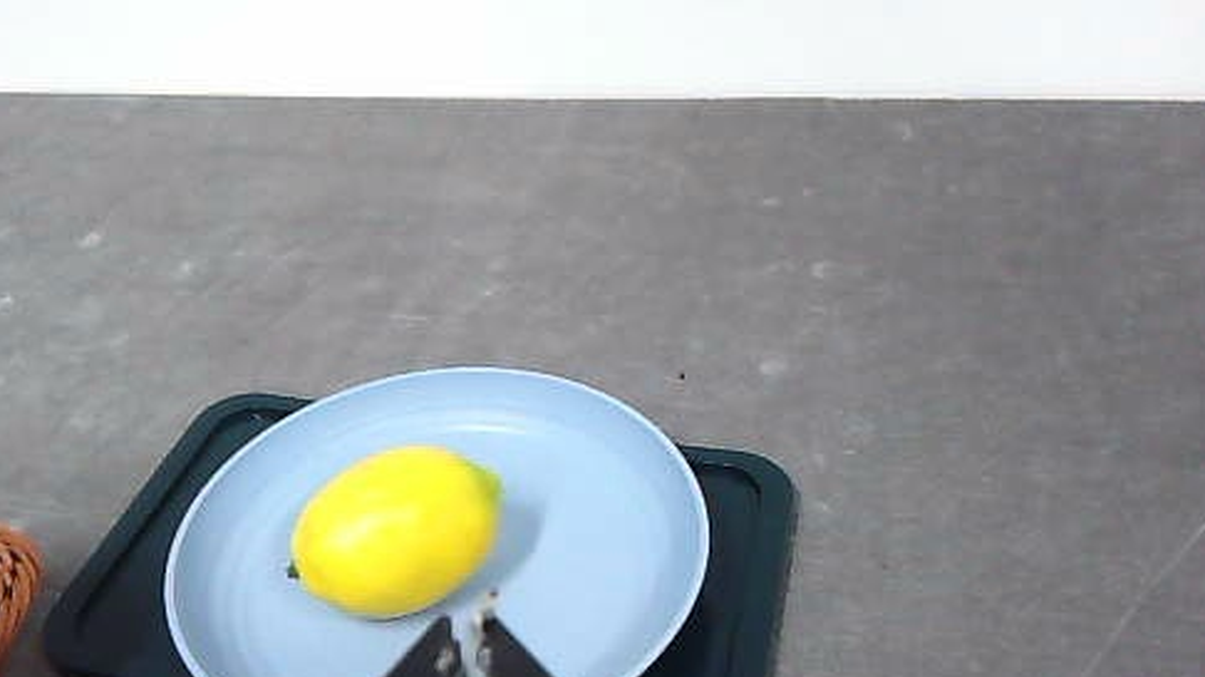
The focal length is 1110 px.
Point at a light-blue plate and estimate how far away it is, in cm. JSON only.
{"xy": [603, 544], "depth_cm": 42.5}
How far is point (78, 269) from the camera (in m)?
0.665
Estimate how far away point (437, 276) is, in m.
0.612
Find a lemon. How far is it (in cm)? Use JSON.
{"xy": [392, 534], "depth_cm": 38.0}
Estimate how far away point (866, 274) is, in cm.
56.4
